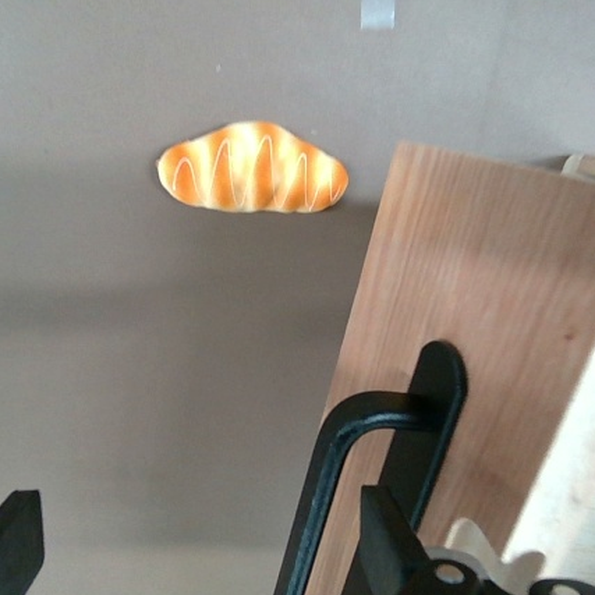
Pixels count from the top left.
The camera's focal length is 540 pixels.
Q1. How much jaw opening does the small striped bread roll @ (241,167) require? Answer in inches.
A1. 2.4 in

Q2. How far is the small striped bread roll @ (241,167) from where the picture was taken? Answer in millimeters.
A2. 361 mm

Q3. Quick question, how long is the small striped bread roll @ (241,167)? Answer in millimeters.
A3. 131 mm

